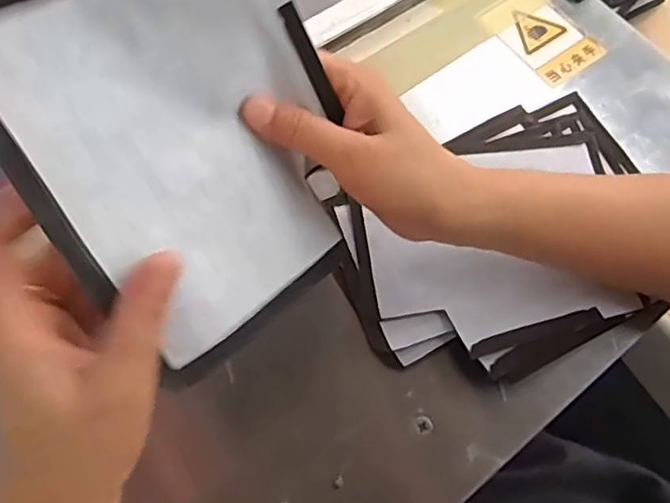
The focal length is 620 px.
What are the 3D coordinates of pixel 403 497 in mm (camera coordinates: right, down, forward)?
(37, 128, 334)

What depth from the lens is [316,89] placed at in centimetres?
29.5

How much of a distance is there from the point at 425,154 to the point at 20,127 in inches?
6.64

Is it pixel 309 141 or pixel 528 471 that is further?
pixel 528 471

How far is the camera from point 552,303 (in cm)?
34.6

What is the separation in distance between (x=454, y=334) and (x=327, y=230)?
9.9 cm

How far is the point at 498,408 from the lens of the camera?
353 millimetres

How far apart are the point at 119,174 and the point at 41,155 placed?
0.03m

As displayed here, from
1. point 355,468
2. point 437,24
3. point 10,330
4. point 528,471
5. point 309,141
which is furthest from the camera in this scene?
point 528,471

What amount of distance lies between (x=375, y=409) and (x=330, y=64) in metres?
0.19

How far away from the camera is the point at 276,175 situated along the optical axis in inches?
12.06

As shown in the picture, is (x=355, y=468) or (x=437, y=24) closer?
(x=355, y=468)

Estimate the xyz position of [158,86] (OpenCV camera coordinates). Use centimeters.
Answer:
(-7.5, -7.1, 26.8)

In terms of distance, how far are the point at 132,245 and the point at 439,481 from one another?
0.655 feet

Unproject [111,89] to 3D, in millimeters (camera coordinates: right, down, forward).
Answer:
(-90, -66, 256)

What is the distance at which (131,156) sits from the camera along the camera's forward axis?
10.41 inches

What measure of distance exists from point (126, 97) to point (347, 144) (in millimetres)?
96

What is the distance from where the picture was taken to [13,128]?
23.6 centimetres

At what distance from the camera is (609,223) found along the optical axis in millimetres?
317

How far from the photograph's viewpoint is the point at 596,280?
0.35 m

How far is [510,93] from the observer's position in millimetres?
431

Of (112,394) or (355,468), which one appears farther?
(355,468)

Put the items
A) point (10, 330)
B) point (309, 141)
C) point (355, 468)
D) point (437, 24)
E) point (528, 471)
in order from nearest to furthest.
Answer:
point (10, 330)
point (309, 141)
point (355, 468)
point (437, 24)
point (528, 471)
